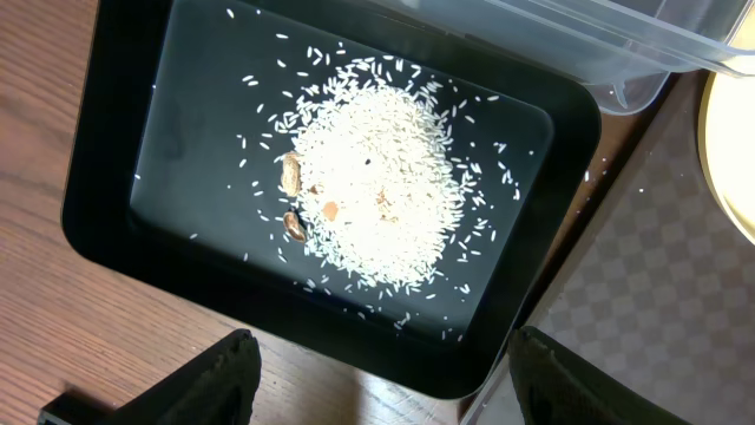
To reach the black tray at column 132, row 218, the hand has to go left.
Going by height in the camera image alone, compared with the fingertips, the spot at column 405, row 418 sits lower.
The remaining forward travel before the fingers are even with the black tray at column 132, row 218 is 16.8cm.
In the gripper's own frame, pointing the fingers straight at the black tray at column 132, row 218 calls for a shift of 17.5cm left and 5.0cm down.
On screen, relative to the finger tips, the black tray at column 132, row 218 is higher.
